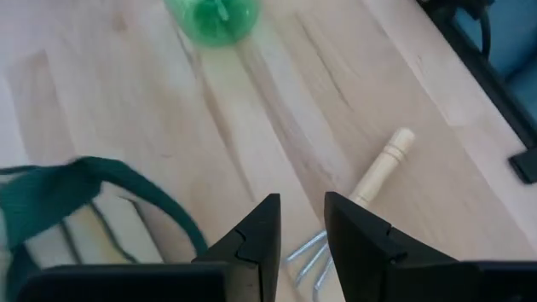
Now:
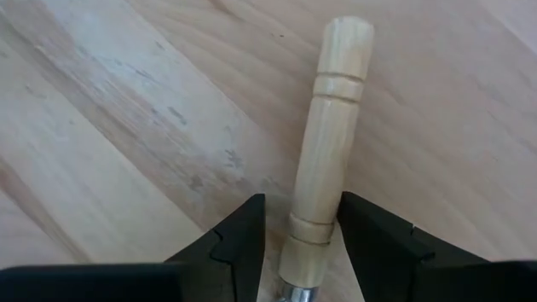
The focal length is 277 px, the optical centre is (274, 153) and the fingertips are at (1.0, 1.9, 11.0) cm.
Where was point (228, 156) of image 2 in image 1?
[326, 160]
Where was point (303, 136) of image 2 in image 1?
[370, 167]
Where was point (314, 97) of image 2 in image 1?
[381, 152]
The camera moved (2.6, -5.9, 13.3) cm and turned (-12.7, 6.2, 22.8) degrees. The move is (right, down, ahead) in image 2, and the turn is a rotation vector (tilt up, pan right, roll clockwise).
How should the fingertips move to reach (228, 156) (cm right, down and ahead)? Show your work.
In image 1: (326, 160)
Lens distortion: small
With the camera's turn undone = (326, 160) rotated by (12.7, -6.2, -22.8) degrees = (283, 85)
Parallax in y = 85 - 156 = -71 px
Pixels from centre = 85 - 153 = -68 px
Depth = (focal length * move down - pixels from centre * move ahead) / parallax = (277 * (-5.9) - (-68) * 13.3) / (-71) = (-1634.3 - (-904.4)) / (-71) = -729.9 / (-71) = 10.3 cm
Right of the camera = (x - centre x) * depth / focal length = (228 - 274) * 10.3 / 277 = -1.7 cm
Down from the camera = (y - centre y) * depth / focal length = (156 - 153) * 10.3 / 277 = 0.1 cm
From the fingertips = (right, down, depth) - fingertips = (-1.7, 0.1, 10.3) - (1.0, 1.9, 11.0) = (-2.7, -1.8, -0.7) cm
Is that point where the fingertips would close? no
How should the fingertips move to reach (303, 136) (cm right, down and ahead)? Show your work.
In image 1: (370, 167)
Lens distortion: small
With the camera's turn undone = (370, 167) rotated by (12.7, -6.2, -22.8) degrees = (326, 75)
Parallax in y = 75 - 136 = -61 px
Pixels from centre = 75 - 153 = -78 px
Depth = (focal length * move down - pixels from centre * move ahead) / parallax = (277 * (-5.9) - (-78) * 13.3) / (-61) = (-1634.3 - (-1037.4)) / (-61) = -596.9 / (-61) = 9.8 cm
Right of the camera = (x - centre x) * depth / focal length = (303 - 274) * 9.8 / 277 = 1.0 cm
Down from the camera = (y - centre y) * depth / focal length = (136 - 153) * 9.8 / 277 = -0.6 cm
From the fingertips = (right, down, depth) - fingertips = (1.0, -0.6, 9.8) - (1.0, 1.9, 11.0) = (0.0, -2.5, -1.2) cm
Is that point where the fingertips would close? no
